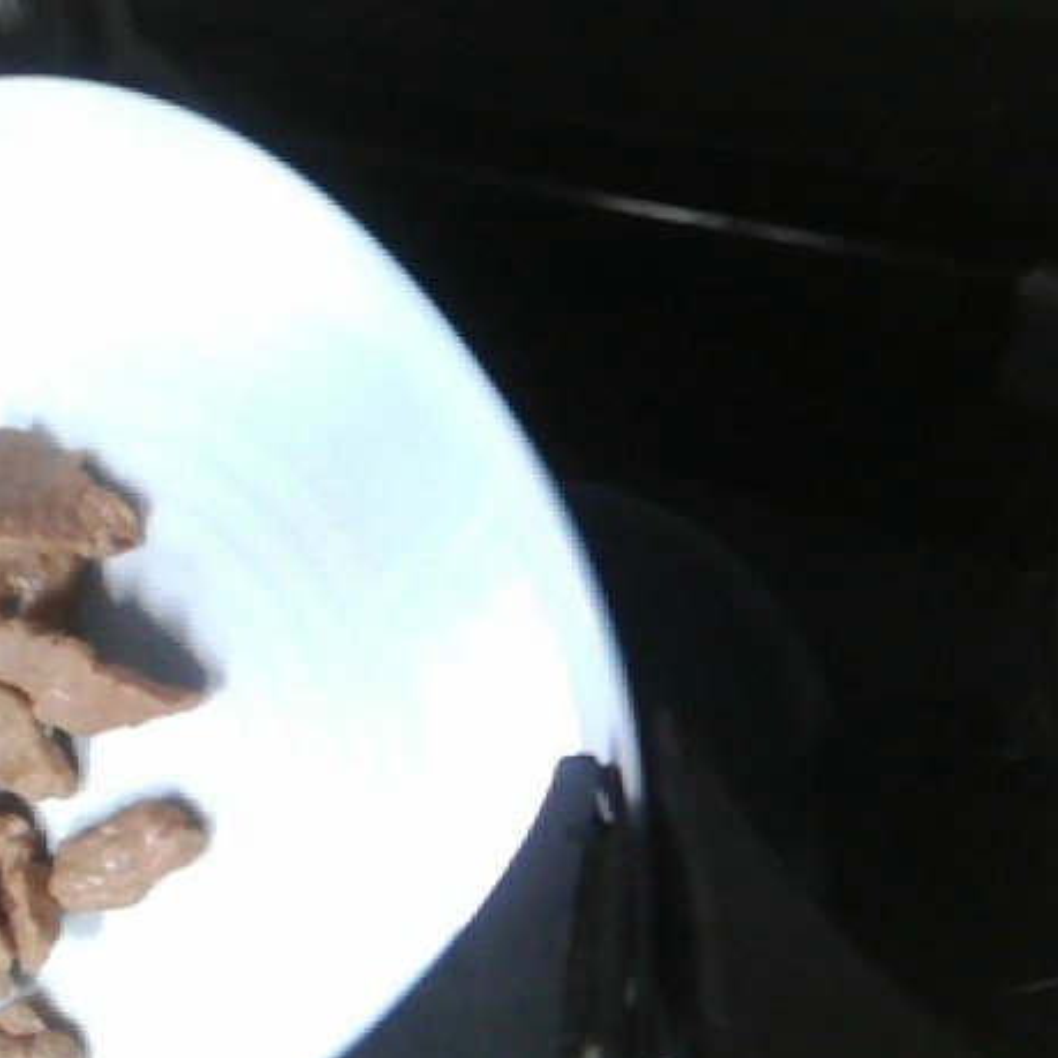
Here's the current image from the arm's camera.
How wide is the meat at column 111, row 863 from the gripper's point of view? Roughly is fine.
11 millimeters

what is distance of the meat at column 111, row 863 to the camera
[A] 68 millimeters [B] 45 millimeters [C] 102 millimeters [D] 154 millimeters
D

